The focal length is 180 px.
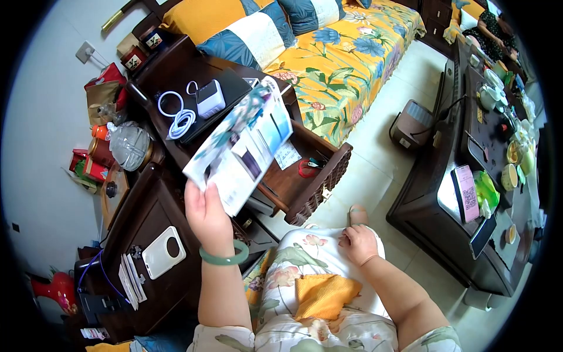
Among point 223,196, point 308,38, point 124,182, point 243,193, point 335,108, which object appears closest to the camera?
point 223,196

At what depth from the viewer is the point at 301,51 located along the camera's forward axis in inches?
31.19

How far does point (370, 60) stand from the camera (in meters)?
0.67

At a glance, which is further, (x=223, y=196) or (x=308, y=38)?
(x=308, y=38)

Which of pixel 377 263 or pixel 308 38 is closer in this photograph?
pixel 377 263

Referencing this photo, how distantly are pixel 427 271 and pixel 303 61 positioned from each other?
1.31 metres

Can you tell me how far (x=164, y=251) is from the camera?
1.085ft

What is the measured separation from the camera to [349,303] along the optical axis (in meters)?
0.33

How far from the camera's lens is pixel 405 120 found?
0.76m

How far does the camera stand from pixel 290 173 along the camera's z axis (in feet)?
1.60

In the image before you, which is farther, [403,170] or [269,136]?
[403,170]

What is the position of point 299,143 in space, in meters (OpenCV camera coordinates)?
(0.067, -0.071, 0.502)

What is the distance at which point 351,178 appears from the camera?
88.5cm

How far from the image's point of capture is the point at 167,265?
319 millimetres

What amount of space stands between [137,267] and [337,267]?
554 millimetres

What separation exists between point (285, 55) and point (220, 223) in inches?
35.18

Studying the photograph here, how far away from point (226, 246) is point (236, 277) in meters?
0.07

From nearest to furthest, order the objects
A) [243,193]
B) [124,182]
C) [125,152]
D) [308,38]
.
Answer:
1. [243,193]
2. [125,152]
3. [124,182]
4. [308,38]

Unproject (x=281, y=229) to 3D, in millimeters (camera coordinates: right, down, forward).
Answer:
(27, 341, 978)

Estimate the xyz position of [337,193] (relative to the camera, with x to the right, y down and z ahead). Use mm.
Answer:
(314, 123, 887)

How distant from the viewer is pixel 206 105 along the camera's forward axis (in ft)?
1.19

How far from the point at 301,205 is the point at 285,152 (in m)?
0.21

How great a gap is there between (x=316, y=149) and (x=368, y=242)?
275 mm
